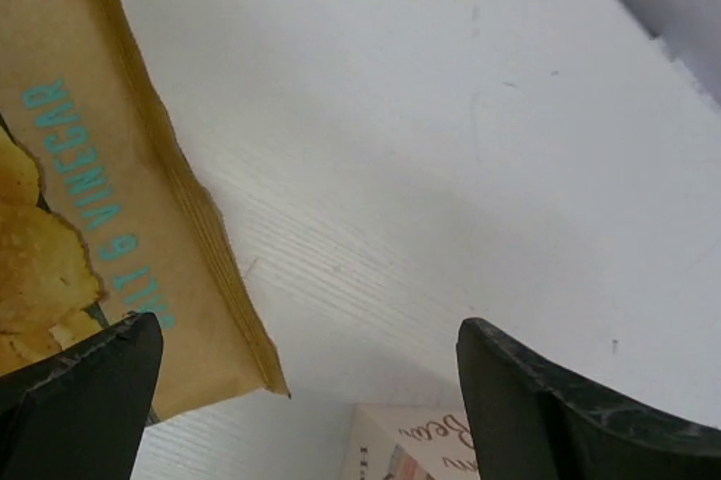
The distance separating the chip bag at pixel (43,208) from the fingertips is 3.8 in.
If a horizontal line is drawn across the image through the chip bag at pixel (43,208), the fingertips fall below it.
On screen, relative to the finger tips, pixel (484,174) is higher.
